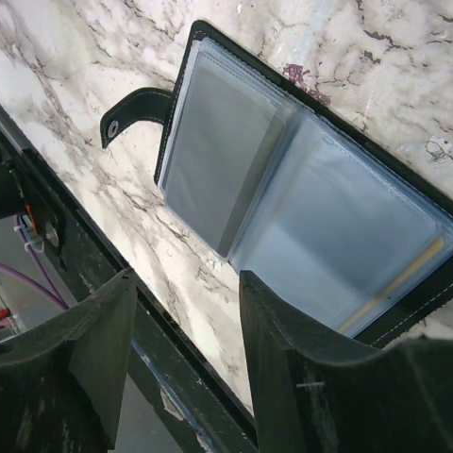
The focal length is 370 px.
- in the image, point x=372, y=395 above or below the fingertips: Below.
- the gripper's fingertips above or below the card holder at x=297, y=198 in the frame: Below.
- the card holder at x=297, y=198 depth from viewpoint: 157 millimetres.
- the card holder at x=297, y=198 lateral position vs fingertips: Right: 47 millimetres.
